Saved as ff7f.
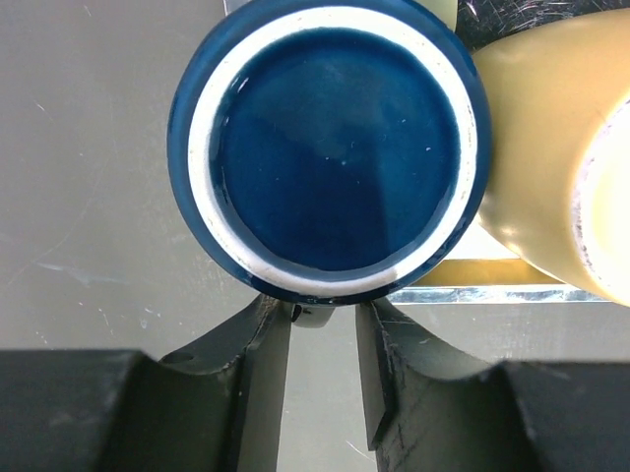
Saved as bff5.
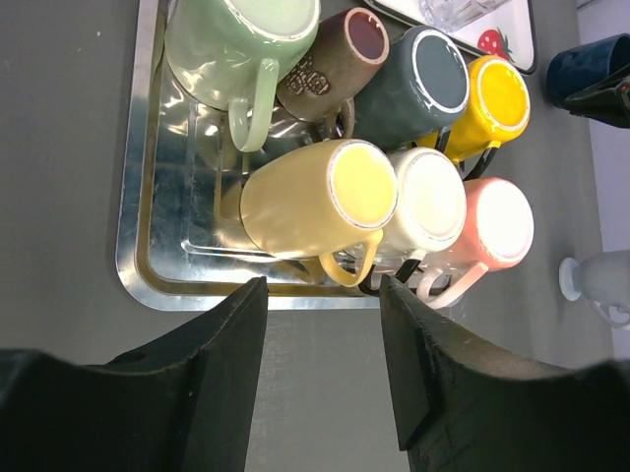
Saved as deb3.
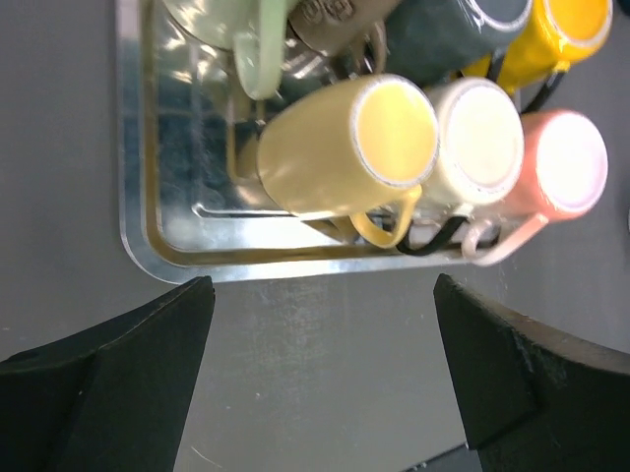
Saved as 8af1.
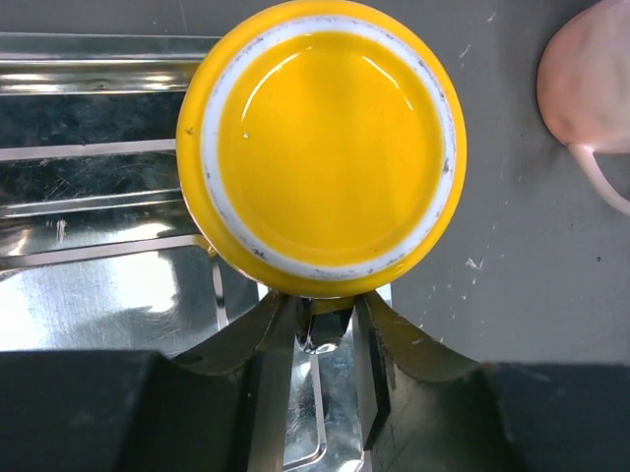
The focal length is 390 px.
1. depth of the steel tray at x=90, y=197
6.5 inches
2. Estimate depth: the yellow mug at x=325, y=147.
4.1 inches
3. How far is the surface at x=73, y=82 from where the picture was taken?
6.2 inches
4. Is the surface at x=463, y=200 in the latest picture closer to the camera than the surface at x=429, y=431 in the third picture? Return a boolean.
True
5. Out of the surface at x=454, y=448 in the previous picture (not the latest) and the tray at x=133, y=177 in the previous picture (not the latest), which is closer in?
The tray at x=133, y=177 in the previous picture (not the latest)
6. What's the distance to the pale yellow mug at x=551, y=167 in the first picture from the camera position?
3.3 inches
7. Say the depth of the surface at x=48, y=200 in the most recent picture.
6.3 inches
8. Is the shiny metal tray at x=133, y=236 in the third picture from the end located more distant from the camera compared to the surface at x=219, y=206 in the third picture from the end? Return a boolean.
False
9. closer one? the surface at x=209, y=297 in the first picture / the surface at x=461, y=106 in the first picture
The surface at x=461, y=106 in the first picture
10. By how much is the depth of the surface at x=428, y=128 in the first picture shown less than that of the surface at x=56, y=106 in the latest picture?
2.6 inches
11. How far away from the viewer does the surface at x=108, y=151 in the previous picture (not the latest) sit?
8.8 inches
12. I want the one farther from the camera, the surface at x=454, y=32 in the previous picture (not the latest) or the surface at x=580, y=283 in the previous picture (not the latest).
The surface at x=580, y=283 in the previous picture (not the latest)
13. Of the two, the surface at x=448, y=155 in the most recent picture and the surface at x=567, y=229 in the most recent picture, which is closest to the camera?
The surface at x=448, y=155 in the most recent picture
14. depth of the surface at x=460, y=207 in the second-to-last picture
9.7 inches
